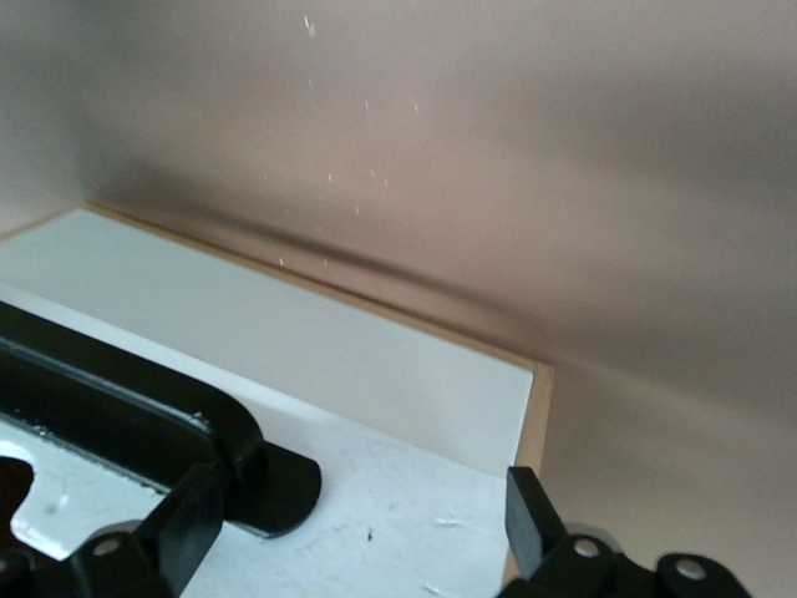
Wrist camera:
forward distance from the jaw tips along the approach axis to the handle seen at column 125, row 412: 8 mm
